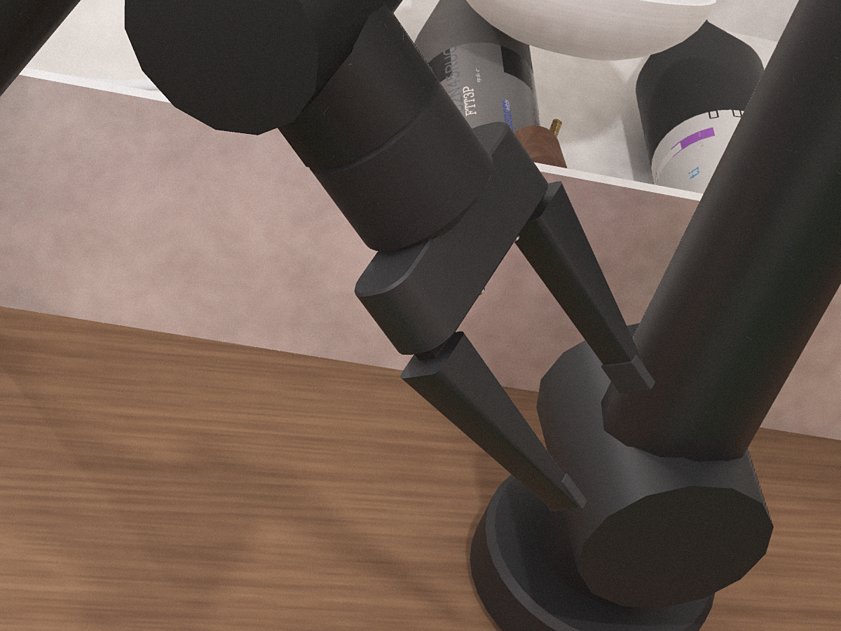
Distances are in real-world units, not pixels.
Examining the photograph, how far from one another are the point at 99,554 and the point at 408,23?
53.6cm

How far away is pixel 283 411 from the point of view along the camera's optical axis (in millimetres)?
1356

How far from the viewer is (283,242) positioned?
1.326 metres

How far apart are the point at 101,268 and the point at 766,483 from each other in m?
0.420

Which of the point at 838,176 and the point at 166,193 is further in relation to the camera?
the point at 166,193

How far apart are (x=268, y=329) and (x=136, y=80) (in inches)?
6.36

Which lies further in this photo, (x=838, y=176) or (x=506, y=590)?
(x=506, y=590)

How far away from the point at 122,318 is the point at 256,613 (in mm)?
207

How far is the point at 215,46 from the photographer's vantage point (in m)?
0.931

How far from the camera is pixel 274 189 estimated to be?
129.7 centimetres

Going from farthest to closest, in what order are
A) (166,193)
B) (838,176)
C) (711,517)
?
(166,193) > (711,517) > (838,176)

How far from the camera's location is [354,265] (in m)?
1.343

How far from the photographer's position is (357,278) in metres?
1.351

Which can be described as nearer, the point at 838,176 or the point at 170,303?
the point at 838,176

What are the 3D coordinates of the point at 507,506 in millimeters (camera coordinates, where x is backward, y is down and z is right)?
(-1309, 105, 48)

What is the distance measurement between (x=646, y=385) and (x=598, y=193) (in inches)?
9.82

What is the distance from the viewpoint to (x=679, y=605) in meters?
1.298

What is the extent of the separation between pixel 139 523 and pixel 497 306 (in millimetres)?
250

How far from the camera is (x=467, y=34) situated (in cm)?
150.2

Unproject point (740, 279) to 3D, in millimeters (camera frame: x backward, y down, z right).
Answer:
(-1118, -17, 150)

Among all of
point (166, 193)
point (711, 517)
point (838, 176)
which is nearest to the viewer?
point (838, 176)

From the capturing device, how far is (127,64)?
152.0 centimetres

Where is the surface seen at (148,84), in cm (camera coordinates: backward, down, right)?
(-136.7, -13.2, -15.6)
